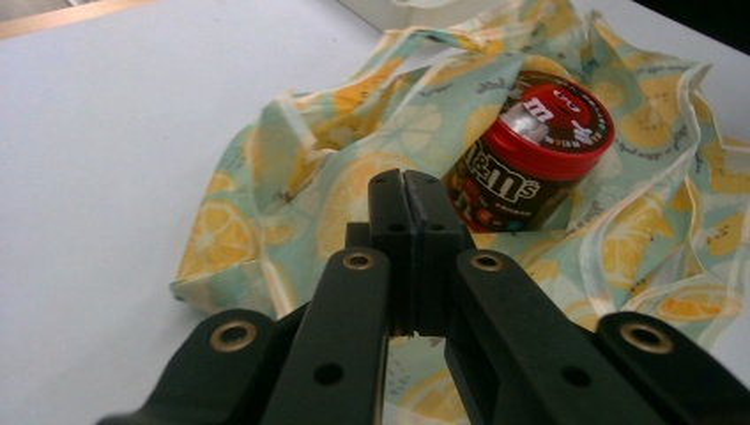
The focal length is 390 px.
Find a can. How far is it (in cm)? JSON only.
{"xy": [529, 151], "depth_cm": 17.3}
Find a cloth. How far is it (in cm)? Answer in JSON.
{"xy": [266, 177], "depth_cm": 19.6}
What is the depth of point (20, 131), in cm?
23.4
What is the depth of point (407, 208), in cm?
9.6
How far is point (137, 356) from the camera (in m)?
0.169
